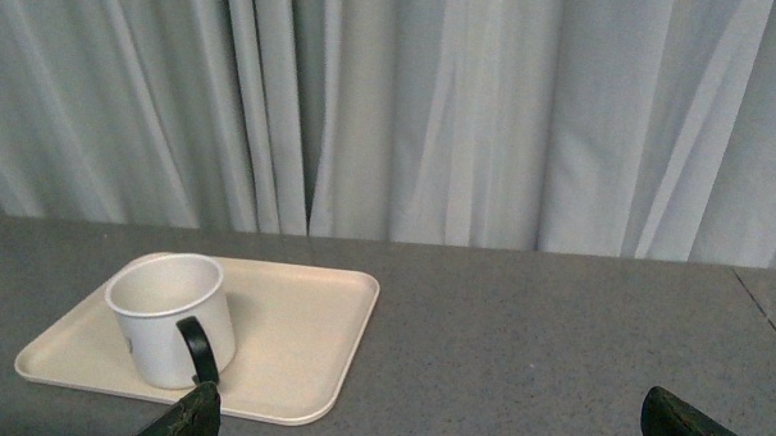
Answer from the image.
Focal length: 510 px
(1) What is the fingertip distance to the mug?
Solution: 37.3 centimetres.
